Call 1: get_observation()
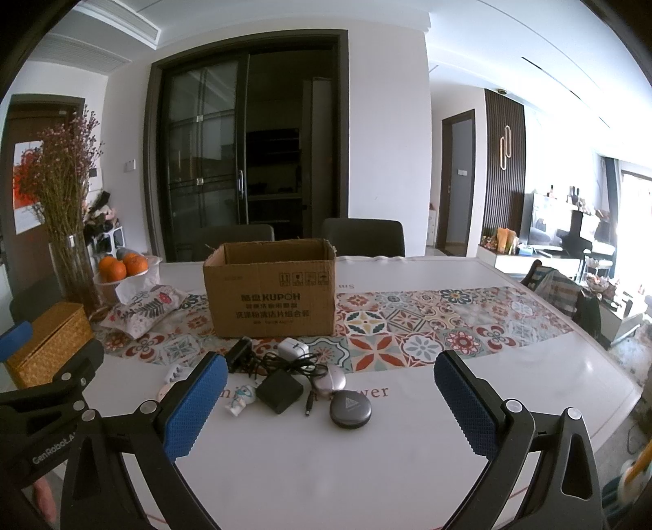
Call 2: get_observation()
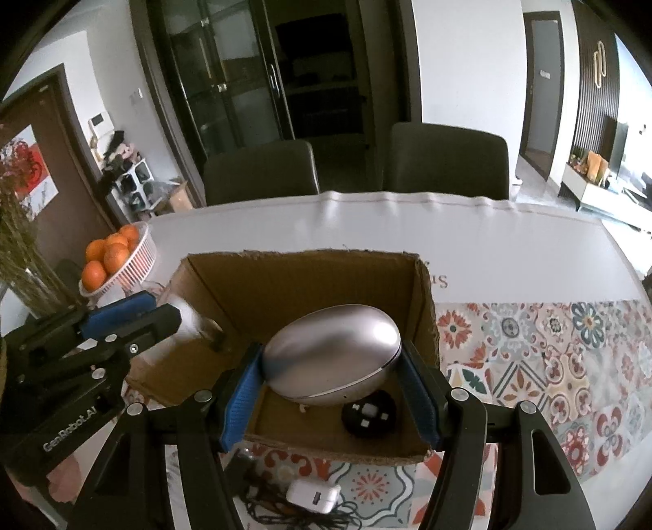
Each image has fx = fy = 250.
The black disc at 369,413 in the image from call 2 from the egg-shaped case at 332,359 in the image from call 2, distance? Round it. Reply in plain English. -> My estimate is 6 inches.
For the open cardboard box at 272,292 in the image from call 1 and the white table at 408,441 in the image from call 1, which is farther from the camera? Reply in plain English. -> My answer is the open cardboard box.
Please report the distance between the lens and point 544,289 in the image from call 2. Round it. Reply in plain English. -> Approximately 12 inches.
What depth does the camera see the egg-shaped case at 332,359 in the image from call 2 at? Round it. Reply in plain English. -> Somewhere near 4 inches.
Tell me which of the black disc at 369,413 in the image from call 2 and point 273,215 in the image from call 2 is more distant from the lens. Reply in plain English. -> Point 273,215 in the image from call 2 is further away.
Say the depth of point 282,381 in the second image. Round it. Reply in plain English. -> Close to 4 inches.
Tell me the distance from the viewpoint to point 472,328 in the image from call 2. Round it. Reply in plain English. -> 11 inches from the camera.
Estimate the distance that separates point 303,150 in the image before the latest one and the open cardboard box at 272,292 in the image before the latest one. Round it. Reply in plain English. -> Approximately 64 inches.
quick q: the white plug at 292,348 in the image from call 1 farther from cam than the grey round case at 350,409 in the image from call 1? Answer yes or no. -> yes
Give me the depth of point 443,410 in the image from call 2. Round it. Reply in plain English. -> Depth: 3 inches.
